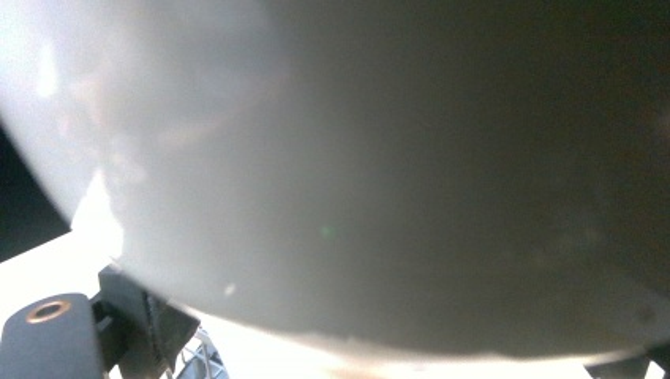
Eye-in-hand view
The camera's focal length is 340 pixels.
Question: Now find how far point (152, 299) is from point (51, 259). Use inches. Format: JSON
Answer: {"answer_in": 19.6}

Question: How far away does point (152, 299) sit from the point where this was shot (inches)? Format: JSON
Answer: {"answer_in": 3.0}

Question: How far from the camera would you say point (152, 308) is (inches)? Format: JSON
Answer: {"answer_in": 3.0}

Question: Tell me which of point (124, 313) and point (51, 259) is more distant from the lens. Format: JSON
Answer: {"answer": "point (51, 259)"}

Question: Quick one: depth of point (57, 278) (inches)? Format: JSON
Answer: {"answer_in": 16.3}

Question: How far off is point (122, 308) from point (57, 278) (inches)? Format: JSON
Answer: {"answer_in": 17.8}

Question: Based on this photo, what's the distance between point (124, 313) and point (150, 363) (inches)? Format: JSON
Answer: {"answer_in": 0.5}

